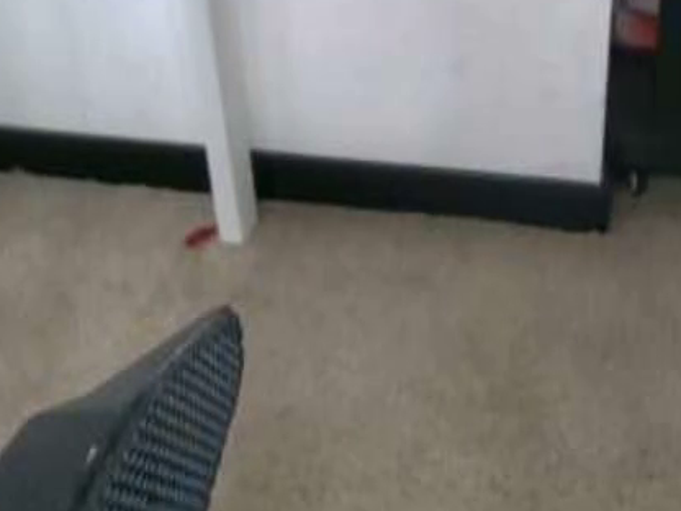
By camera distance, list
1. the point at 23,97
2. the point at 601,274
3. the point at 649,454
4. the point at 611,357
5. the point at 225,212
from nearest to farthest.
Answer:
1. the point at 649,454
2. the point at 611,357
3. the point at 601,274
4. the point at 225,212
5. the point at 23,97

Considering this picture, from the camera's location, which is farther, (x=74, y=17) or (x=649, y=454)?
(x=74, y=17)

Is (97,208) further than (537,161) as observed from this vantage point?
Yes

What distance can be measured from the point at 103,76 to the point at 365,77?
1.084 feet

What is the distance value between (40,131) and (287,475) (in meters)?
0.576

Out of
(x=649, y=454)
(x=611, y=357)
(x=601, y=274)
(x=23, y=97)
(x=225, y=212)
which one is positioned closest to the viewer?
(x=649, y=454)

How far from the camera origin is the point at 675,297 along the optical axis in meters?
0.822

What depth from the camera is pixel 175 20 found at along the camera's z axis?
98.5 centimetres

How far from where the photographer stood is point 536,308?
0.830 meters

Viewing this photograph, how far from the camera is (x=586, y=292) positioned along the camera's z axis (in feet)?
2.759

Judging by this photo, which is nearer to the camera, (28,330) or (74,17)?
(28,330)

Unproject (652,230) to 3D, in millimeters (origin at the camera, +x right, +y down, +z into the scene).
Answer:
(381, -22, 914)

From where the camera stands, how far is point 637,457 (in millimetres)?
664

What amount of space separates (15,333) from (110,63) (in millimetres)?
282

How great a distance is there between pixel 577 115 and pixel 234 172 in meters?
0.396

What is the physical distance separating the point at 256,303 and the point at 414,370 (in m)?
0.195

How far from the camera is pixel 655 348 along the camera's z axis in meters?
0.764

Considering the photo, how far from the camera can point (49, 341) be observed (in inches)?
34.18

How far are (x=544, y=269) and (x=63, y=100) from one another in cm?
62.2

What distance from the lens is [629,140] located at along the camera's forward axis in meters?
0.934

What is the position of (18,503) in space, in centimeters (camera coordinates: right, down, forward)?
(-3.1, 1.9, 8.8)

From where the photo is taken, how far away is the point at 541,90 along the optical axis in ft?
2.898

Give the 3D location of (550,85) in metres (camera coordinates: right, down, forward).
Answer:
(0.243, -0.145, 0.878)
